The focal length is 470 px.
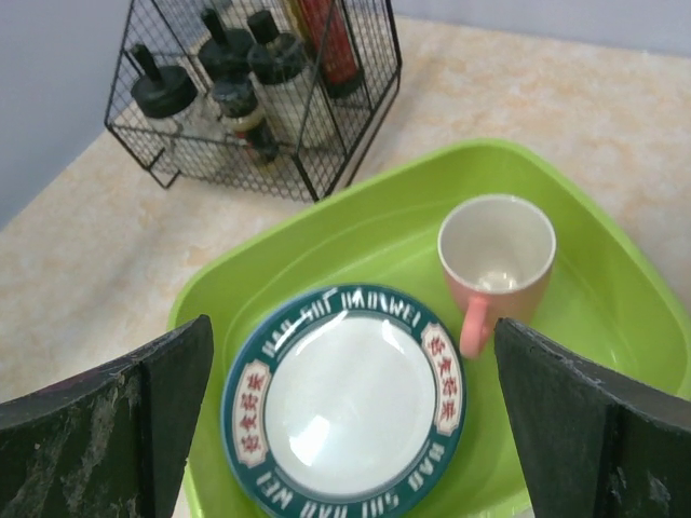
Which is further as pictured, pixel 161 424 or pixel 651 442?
pixel 161 424

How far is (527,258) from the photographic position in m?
0.361

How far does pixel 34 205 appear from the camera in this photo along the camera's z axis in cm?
67.8

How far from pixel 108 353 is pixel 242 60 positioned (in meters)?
0.335

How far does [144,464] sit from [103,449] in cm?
1.9

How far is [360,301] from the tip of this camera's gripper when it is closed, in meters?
0.272

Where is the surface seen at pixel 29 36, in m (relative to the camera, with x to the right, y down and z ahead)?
(-0.449, -0.317, 0.680)

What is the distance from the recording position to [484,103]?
54.9 cm

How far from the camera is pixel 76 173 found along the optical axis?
694mm

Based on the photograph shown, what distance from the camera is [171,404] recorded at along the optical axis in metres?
0.115

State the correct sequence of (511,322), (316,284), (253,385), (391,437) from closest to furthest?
(511,322)
(391,437)
(253,385)
(316,284)

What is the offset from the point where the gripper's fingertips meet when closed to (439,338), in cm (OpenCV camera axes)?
(7.3, 4.2, 22.1)

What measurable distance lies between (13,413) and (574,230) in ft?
1.262

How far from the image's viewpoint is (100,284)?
56.0cm

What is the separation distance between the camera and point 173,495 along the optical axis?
0.118 m

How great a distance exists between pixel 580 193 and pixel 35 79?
759mm

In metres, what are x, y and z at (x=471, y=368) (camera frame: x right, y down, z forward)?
(0.107, 0.093, 0.389)

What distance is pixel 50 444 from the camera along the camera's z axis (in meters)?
0.072

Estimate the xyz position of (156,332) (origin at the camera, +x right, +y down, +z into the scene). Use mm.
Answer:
(-200, 78, 501)

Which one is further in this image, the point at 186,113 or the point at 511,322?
the point at 186,113

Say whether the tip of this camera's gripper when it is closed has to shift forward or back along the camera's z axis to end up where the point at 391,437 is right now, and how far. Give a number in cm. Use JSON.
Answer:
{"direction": "forward", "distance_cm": 20.8}

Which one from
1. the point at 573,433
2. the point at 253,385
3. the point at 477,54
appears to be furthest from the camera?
the point at 477,54

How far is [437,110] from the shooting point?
1.849 feet

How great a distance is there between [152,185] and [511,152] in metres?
0.463

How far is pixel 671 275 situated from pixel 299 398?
0.334 m

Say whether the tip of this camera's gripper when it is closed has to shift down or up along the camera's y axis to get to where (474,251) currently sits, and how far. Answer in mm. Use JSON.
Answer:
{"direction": "up", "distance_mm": 27}

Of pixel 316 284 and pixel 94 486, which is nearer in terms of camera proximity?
pixel 94 486
